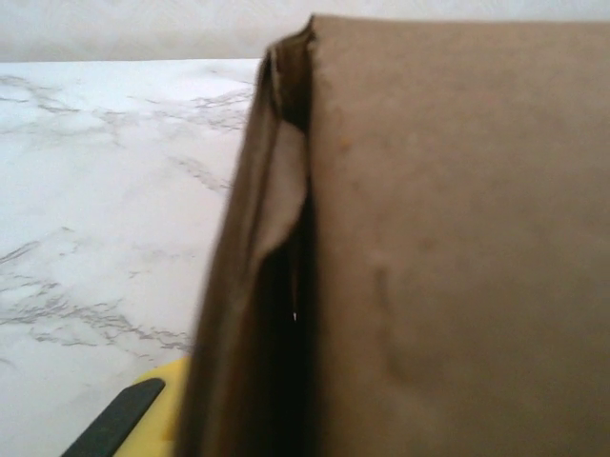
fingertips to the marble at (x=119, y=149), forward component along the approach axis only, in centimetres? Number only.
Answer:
16.4
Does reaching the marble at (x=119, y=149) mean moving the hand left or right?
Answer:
left
